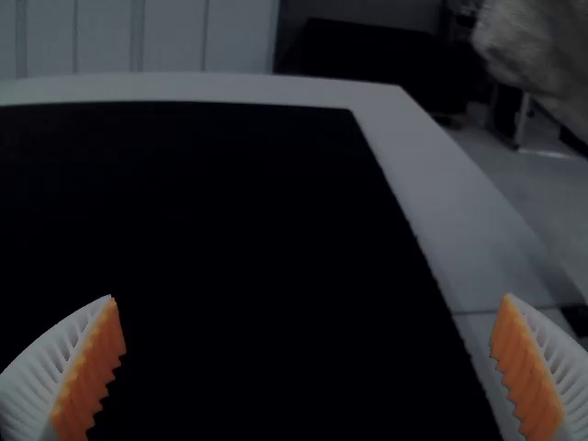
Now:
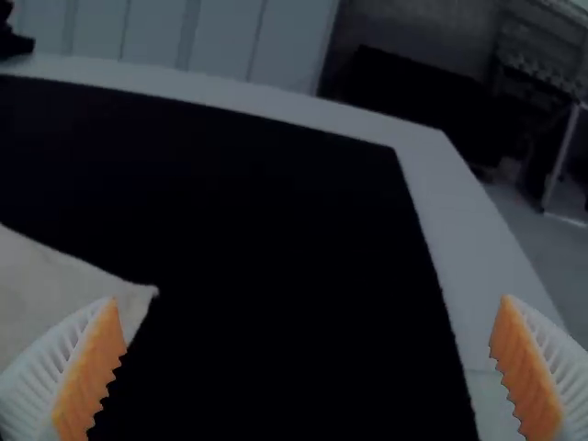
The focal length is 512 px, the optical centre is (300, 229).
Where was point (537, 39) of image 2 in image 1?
out of view
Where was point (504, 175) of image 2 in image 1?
[473, 119]
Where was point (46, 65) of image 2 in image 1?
[3, 93]
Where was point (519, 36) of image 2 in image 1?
out of view
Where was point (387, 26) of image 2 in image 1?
out of view
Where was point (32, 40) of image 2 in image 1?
out of view
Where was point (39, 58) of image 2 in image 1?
out of view
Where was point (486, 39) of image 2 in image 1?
out of view
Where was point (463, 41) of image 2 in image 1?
out of view
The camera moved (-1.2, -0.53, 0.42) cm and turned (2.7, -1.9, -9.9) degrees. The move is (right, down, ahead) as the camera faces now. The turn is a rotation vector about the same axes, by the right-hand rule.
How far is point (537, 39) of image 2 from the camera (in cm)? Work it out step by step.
Same point in image 1: out of view, so can't triangulate
Estimated depth ≈ 356.9 cm
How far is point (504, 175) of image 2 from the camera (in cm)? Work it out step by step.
Same point in image 1: (473, 119)
Lens distortion: too large to triangulate
Estimated depth ≈ 357.2 cm
